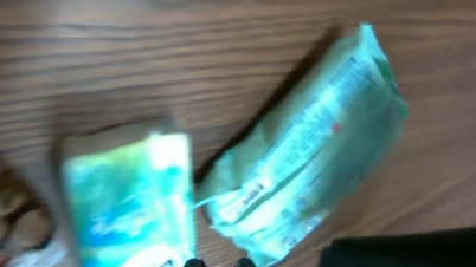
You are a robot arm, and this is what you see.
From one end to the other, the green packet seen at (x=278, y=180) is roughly 12.0 cm.
